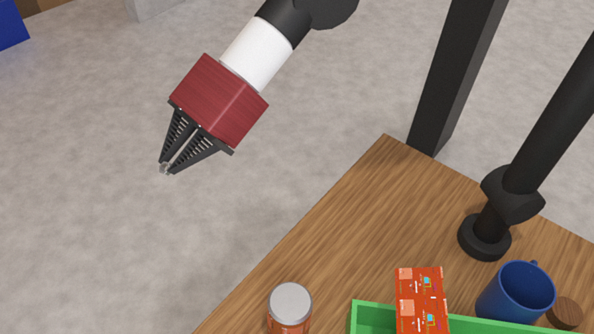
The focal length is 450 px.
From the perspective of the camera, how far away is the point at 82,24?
2.589 m

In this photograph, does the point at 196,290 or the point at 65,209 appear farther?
the point at 65,209

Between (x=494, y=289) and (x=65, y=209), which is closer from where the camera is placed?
(x=494, y=289)

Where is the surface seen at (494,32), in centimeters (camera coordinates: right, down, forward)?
(73.0, -50.0, 166.1)

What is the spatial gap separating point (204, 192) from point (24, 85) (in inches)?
45.49

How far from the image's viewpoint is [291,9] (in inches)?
17.40

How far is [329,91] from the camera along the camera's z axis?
2292mm

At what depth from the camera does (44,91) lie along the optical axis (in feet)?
7.191

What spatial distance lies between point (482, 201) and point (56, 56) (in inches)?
90.57

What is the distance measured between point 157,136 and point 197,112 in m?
1.668

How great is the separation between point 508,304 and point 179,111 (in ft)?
1.833

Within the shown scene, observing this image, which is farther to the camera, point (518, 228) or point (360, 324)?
point (518, 228)

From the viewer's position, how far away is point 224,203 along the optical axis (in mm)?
1794

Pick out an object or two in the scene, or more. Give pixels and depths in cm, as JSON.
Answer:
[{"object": "can", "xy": [289, 309], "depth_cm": 63.3}, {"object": "mug", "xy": [521, 289], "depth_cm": 76.3}, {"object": "cylinder", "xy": [565, 314], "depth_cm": 75.0}]

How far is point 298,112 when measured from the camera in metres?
2.171

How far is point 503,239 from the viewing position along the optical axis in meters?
0.831

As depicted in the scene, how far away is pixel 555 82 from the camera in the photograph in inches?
95.62

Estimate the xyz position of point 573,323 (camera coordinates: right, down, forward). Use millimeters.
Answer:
(457, 259, 740)
